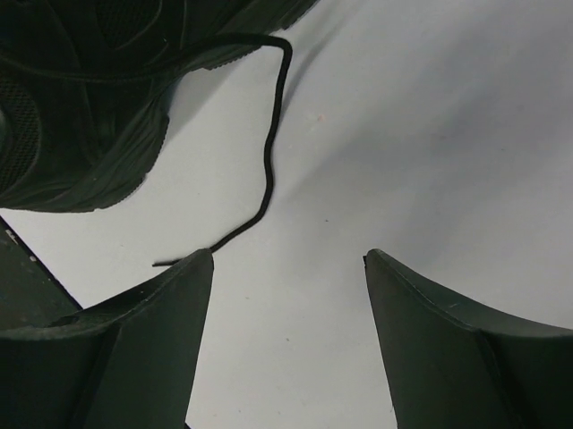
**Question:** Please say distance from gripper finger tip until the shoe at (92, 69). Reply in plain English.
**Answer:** Distance from the claw tips to the shoe at (92, 69) is estimated at 0.102 meters.

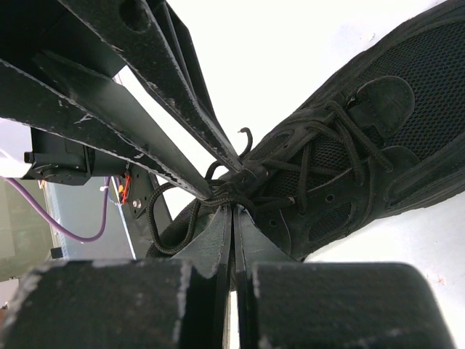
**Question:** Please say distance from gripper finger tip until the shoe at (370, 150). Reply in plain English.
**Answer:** Distance from the claw tips to the shoe at (370, 150) is estimated at 0.072 meters.

